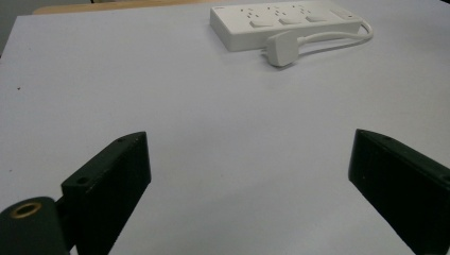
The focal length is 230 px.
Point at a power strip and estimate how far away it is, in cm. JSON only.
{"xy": [244, 23], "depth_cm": 30.1}
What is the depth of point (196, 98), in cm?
23.1
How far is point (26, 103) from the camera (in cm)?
20.9
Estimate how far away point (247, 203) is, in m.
0.159
